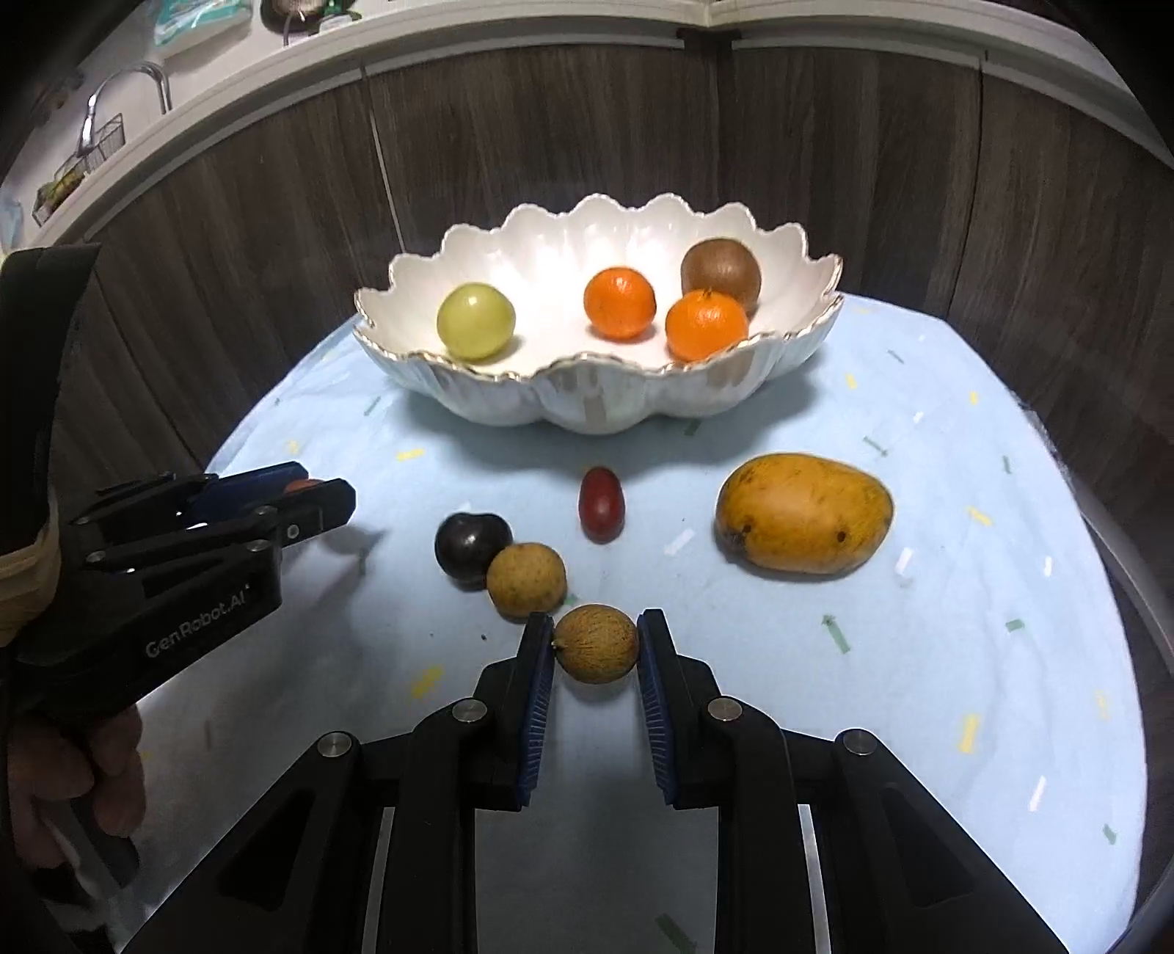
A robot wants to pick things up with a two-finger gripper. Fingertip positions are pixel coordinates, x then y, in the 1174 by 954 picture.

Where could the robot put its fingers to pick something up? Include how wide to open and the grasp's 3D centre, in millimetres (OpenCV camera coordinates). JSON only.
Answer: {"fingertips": [[553, 507], [651, 504]], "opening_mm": 40, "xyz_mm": [3, 0, 185]}

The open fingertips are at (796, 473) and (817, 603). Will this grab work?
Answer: Yes

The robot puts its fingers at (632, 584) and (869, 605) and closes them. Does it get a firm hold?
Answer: No

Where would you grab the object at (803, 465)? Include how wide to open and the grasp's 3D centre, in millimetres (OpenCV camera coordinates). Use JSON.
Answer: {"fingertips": [[698, 515], [898, 530]], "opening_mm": 86, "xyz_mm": [82, 7, 162]}

